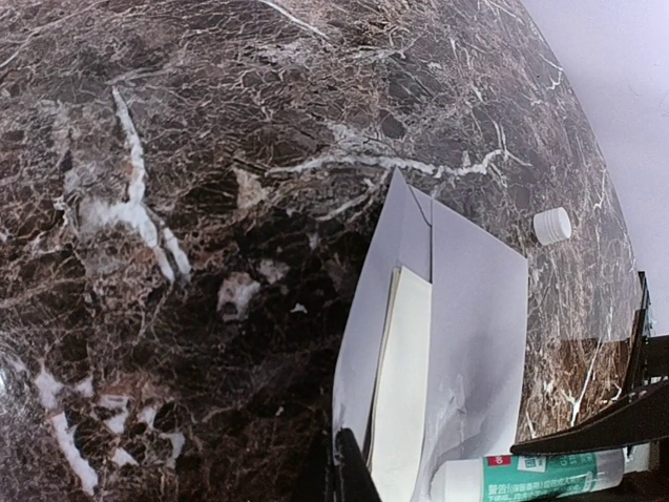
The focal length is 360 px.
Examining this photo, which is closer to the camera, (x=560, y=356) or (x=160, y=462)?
(x=160, y=462)

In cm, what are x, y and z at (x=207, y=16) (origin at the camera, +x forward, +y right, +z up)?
(12.5, -5.3, 10.0)

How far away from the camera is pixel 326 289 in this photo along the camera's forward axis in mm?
129

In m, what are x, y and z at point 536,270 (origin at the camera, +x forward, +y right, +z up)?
(0.224, 0.140, -0.013)

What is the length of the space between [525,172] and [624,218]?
40.6 cm

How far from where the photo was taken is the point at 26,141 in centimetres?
8.0

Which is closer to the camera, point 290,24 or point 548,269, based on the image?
point 290,24

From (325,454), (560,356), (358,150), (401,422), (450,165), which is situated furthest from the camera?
(560,356)

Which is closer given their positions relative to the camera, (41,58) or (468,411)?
(41,58)

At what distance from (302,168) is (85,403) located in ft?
0.360

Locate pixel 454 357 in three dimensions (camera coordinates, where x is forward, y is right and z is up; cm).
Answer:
(15.7, 5.6, -4.9)

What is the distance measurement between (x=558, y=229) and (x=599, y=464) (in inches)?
6.55

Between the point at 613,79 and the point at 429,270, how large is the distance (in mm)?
580

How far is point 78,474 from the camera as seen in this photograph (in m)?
0.071

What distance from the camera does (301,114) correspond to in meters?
0.140

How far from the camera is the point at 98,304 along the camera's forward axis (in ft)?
0.284

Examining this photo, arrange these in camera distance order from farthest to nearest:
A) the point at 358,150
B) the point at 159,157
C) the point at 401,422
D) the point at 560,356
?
the point at 560,356
the point at 358,150
the point at 401,422
the point at 159,157

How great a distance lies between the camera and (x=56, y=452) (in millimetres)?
69

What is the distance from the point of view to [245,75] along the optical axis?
129 mm

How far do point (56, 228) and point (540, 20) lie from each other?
0.679 m

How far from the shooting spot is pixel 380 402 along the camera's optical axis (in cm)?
12.8

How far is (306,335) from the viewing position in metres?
0.121

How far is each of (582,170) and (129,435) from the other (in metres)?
0.472
